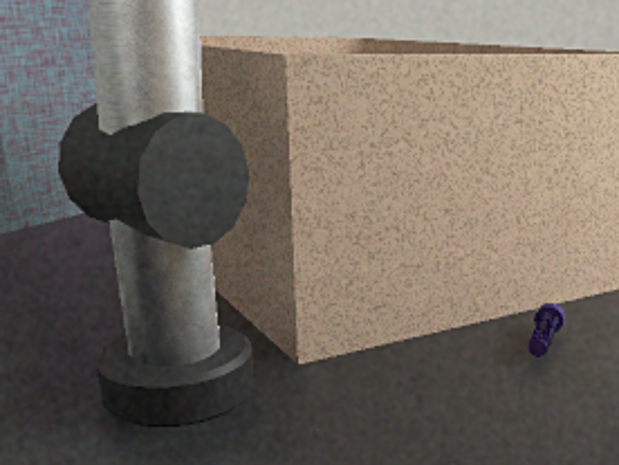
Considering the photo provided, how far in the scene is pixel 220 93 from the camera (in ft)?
1.98

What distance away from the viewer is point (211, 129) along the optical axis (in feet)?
1.42

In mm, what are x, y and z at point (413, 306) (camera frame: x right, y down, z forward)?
(86, 61, 573)

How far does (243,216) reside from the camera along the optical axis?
59.9 cm

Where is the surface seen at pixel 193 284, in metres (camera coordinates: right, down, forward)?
(-0.071, 0.034, 0.457)

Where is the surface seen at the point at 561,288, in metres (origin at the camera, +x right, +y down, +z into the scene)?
(0.239, 0.052, 0.645)

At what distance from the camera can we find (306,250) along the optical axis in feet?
1.70

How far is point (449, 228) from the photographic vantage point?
57.0 cm

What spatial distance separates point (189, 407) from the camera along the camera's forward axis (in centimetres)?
44.9

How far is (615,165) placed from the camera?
25.04 inches

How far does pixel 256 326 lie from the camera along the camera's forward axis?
0.61 m

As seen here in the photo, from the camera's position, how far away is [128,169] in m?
0.41
